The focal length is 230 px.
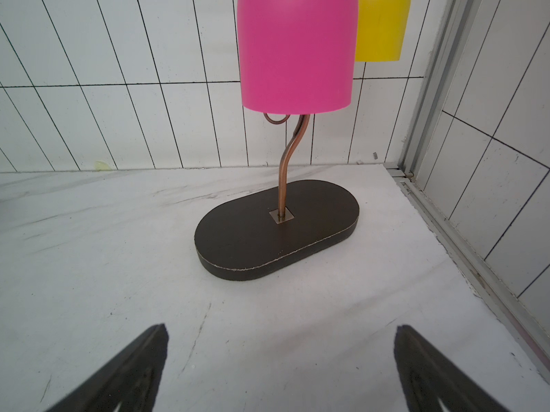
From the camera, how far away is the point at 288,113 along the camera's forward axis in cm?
14.6

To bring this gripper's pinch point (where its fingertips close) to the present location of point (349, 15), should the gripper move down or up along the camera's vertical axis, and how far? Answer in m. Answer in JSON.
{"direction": "up", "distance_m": 0.154}

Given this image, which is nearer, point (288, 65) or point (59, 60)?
point (288, 65)

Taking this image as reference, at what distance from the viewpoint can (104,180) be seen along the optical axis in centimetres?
41.1

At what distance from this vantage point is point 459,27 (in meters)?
0.326

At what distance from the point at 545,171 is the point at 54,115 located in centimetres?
70.7

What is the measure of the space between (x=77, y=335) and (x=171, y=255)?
100mm

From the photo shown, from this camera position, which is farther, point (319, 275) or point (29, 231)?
point (29, 231)

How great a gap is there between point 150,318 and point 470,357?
0.275m

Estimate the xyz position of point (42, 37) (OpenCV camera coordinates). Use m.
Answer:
(-0.353, -0.239, 0.357)

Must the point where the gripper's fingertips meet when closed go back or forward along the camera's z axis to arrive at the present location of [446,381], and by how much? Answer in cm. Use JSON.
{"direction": "back", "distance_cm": 2.9}

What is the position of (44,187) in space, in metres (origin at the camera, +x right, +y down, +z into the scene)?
(-0.391, -0.029, 0.400)

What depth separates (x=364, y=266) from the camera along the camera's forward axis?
0.831 feet

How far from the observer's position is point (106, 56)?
0.371 metres

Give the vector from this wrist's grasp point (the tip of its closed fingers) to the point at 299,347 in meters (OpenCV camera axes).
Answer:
(0.018, 0.060, 0.097)

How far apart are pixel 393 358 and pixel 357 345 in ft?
0.091

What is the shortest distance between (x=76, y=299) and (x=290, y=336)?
0.217 meters

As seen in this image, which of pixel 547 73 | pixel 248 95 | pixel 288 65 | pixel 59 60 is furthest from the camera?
pixel 59 60

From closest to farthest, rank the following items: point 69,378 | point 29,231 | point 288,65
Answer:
1. point 288,65
2. point 69,378
3. point 29,231

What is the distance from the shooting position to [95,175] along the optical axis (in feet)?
1.397

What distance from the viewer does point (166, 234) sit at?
30.3 centimetres

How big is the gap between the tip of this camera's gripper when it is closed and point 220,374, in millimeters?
120

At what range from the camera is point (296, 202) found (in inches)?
12.31

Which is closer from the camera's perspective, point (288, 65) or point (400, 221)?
point (288, 65)

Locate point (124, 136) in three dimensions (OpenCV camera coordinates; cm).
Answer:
(-28.3, -12.2, 44.1)

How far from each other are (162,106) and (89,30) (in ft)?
0.430

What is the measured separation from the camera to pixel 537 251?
23.8 centimetres
